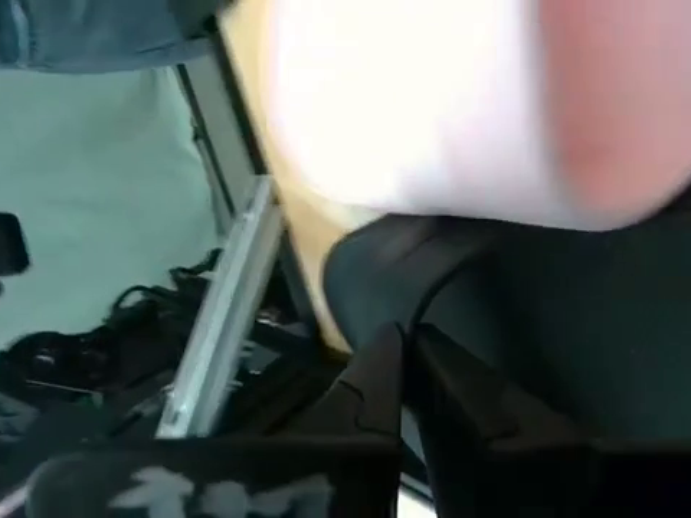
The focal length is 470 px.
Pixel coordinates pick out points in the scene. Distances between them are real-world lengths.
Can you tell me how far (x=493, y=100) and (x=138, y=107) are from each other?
2.16 meters

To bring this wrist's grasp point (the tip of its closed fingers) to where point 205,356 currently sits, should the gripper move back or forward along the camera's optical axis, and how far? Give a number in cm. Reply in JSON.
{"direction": "forward", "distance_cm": 14.0}

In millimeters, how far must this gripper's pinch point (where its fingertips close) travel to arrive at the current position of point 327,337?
182

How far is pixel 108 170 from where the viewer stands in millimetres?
1909

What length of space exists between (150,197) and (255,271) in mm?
1956

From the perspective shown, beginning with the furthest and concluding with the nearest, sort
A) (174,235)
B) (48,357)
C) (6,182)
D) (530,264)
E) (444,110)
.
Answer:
(174,235) > (6,182) > (48,357) > (530,264) > (444,110)

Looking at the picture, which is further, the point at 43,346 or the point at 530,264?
the point at 43,346

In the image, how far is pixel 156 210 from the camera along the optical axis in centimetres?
205.2

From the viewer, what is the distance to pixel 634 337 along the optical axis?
4.47 inches

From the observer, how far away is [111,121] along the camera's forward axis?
74.77 inches

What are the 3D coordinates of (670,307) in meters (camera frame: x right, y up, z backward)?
(0.075, -0.011, -0.104)

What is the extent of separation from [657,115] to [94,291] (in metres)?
2.16

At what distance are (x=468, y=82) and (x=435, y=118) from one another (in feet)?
0.04

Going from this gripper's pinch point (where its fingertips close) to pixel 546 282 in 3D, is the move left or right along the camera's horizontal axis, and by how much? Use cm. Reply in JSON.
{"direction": "right", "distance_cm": 3.8}

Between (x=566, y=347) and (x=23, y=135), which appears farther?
(x=23, y=135)

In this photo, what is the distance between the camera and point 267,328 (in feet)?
0.96

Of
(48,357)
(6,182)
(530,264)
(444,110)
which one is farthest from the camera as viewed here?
(6,182)

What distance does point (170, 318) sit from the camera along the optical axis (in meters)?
0.45

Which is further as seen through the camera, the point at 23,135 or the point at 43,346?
the point at 23,135

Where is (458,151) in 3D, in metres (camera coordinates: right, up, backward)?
(0.023, 0.022, -0.095)

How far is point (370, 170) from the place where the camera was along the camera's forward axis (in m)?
0.13

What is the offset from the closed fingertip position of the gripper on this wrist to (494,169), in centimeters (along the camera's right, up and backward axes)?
(1.5, 3.7, 1.9)

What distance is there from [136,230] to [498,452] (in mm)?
2162

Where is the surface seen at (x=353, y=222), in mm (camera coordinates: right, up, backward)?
(4, 17, -217)

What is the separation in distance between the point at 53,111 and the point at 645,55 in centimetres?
210.6

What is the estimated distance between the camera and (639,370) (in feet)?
0.38

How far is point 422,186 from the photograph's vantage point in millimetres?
112
